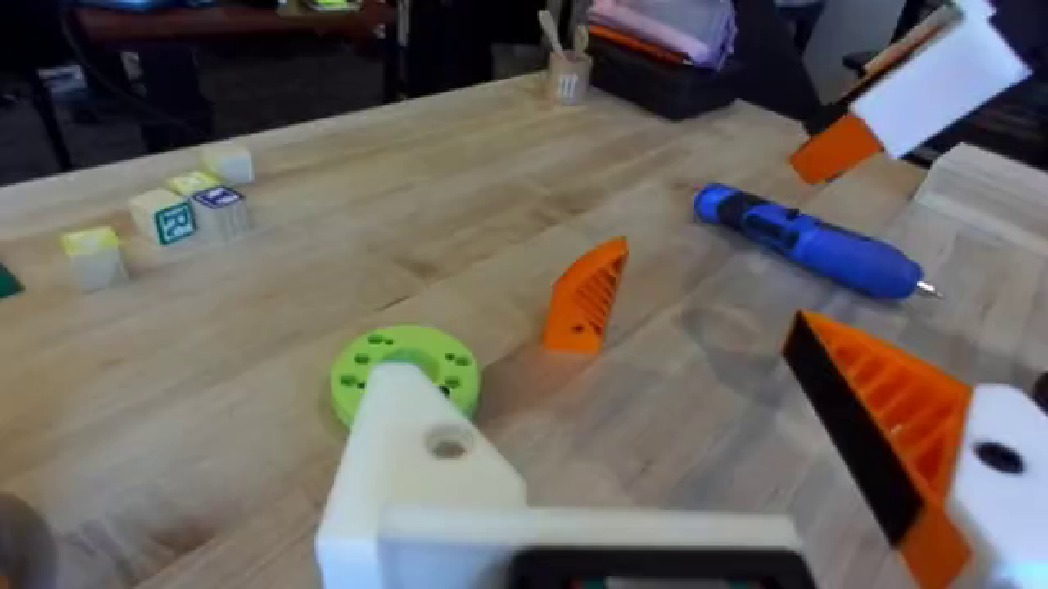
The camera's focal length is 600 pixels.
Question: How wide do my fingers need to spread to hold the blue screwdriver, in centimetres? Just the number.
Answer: 4.4

